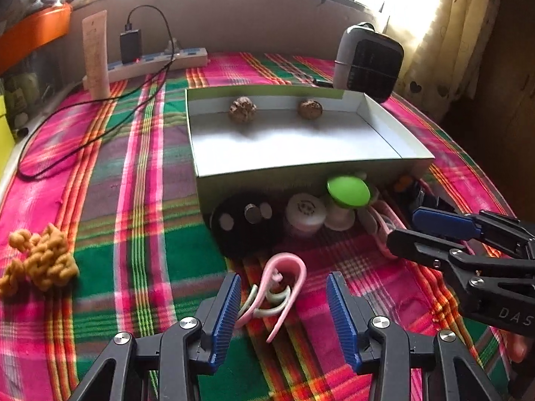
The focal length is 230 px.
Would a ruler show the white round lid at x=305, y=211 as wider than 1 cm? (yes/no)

Yes

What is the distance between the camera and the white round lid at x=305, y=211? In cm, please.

The range from the camera to the white round lid at x=305, y=211 is 15.0 cm.

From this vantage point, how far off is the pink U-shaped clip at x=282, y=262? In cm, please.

Looking through the camera, the pink U-shaped clip at x=282, y=262 is about 12.6 cm away.

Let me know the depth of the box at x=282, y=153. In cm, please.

The range from the camera to the box at x=282, y=153 is 21.0 cm.

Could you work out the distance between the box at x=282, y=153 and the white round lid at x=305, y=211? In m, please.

A straight line from the box at x=282, y=153 to the white round lid at x=305, y=211 would be 0.083 m long.

